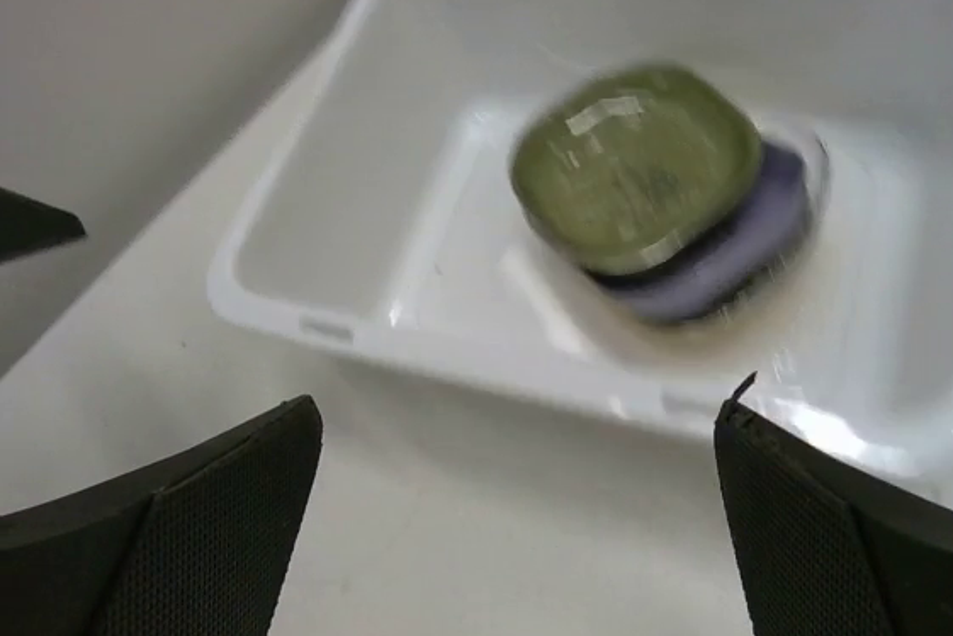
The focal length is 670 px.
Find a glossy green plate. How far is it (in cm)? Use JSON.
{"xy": [642, 159], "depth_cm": 43.7}
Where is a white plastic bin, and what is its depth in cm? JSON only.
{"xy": [379, 245], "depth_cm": 53.6}
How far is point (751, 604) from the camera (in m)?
0.124
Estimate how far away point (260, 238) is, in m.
0.438
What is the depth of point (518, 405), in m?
0.466
